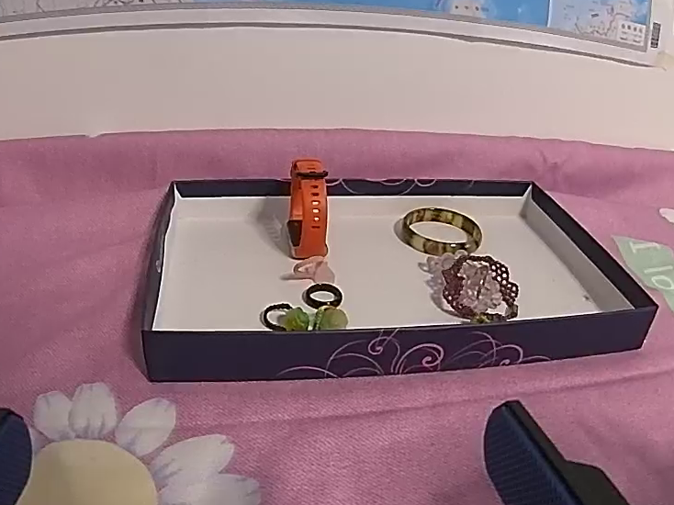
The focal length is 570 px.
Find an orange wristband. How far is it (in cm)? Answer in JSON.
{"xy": [309, 194], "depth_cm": 35.1}
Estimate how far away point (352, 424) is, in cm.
25.1
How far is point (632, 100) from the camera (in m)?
0.50
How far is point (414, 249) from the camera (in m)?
0.39
